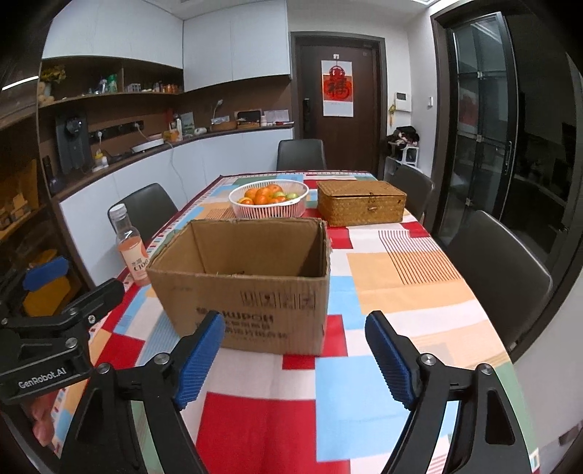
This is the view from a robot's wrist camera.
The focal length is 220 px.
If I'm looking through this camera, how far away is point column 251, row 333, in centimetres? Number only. 28.2
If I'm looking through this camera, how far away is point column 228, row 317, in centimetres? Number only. 26.6
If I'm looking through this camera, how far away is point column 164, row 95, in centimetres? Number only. 145.7
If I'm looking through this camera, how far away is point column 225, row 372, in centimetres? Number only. 28.4
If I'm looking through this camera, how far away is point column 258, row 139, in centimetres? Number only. 185.2
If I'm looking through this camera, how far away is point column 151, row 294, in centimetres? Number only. 42.2
